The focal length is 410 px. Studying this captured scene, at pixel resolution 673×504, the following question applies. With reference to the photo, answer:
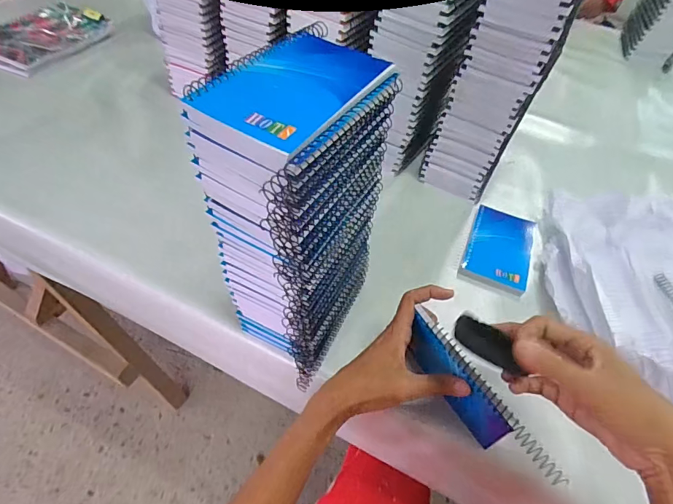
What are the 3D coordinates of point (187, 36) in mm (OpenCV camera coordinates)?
(-221, -319, 607)

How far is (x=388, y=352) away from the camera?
38.3 cm

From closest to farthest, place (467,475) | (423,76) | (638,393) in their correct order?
1. (638,393)
2. (467,475)
3. (423,76)

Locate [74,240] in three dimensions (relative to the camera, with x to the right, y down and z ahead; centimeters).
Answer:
(-32.3, -1.4, 50.6)

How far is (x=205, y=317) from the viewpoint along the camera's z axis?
51.7 centimetres

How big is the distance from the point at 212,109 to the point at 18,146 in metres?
0.503

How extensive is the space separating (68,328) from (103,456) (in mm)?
332

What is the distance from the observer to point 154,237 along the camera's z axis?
53.1 cm

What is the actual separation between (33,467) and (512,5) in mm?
1327

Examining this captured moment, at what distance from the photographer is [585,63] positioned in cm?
91.6

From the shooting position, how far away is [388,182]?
62.5 cm

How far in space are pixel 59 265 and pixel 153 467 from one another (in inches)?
28.62

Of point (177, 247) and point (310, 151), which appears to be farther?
point (177, 247)

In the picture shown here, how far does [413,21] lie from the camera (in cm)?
47.6

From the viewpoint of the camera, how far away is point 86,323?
0.962 metres

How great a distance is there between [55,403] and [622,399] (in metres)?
1.265

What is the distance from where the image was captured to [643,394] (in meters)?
0.278

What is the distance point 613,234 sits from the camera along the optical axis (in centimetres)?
54.9

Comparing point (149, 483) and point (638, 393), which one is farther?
point (149, 483)

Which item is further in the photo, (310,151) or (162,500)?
(162,500)

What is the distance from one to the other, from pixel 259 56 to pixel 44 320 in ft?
3.373

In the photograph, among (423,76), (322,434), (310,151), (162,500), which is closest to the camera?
(310,151)

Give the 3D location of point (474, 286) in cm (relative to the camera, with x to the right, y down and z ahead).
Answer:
(17.3, 4.3, 51.8)
